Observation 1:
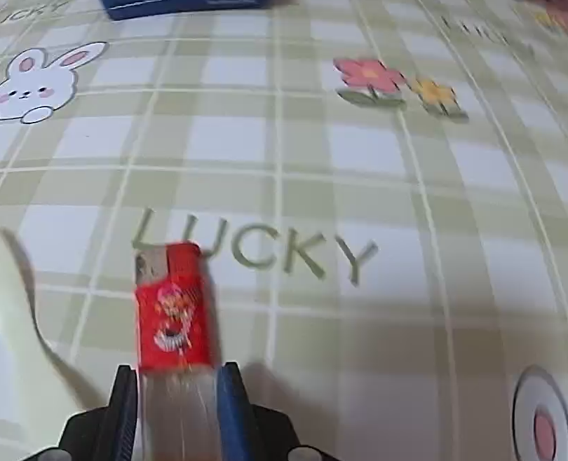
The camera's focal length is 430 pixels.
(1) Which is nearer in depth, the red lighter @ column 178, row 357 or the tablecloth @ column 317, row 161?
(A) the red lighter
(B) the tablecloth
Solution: (A) the red lighter
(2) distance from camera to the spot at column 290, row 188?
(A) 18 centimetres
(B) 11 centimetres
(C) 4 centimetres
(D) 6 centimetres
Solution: (A) 18 centimetres
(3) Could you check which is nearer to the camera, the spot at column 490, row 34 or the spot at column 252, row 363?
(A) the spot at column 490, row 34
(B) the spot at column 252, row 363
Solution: (B) the spot at column 252, row 363
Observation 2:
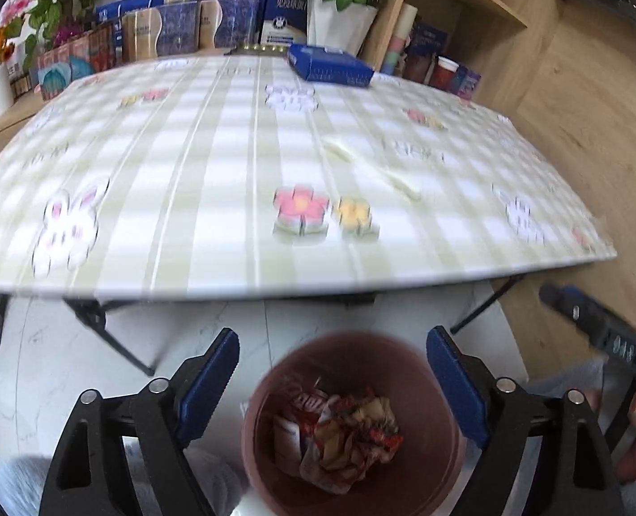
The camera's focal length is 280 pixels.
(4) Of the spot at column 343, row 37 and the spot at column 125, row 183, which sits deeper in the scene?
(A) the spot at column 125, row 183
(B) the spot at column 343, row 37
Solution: (B) the spot at column 343, row 37
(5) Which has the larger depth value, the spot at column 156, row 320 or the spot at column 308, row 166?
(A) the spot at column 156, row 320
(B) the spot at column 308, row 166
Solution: (A) the spot at column 156, row 320
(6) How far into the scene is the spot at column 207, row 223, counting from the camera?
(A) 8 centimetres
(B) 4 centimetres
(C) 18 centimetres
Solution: (C) 18 centimetres
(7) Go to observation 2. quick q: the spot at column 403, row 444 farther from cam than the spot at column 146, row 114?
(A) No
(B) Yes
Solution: (B) Yes
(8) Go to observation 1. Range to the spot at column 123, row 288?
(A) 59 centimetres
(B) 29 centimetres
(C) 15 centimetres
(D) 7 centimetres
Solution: (C) 15 centimetres
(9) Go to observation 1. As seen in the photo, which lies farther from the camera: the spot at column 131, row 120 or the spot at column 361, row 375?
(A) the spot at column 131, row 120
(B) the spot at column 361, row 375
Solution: (A) the spot at column 131, row 120
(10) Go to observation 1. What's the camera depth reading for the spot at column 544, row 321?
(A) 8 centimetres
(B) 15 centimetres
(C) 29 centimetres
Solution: (B) 15 centimetres
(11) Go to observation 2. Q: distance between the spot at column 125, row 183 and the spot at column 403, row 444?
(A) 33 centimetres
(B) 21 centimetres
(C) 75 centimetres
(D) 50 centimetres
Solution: (D) 50 centimetres
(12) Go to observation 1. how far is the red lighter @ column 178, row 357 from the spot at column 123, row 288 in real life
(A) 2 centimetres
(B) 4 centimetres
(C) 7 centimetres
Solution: (B) 4 centimetres
